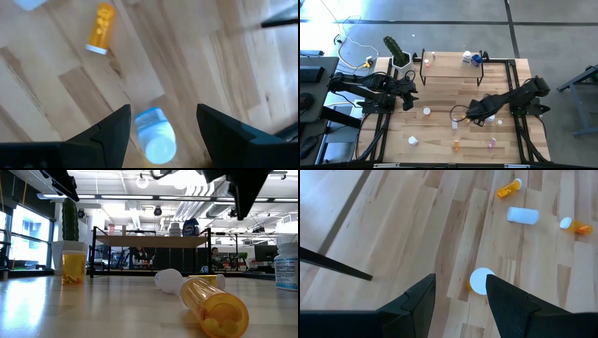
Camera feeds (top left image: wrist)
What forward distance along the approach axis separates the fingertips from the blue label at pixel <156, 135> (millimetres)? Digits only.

51

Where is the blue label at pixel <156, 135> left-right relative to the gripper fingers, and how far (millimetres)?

left: 5

